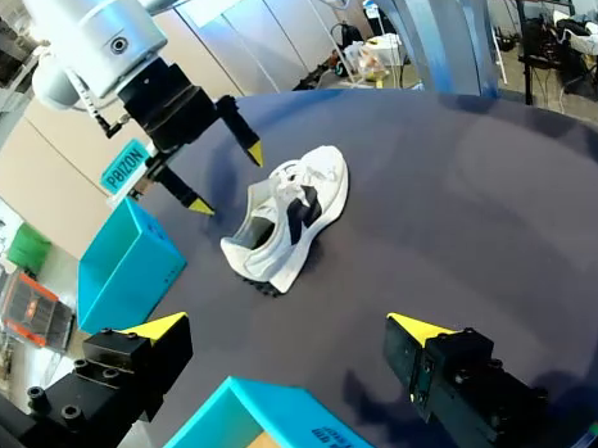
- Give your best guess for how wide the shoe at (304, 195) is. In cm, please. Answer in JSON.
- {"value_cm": 13.2}
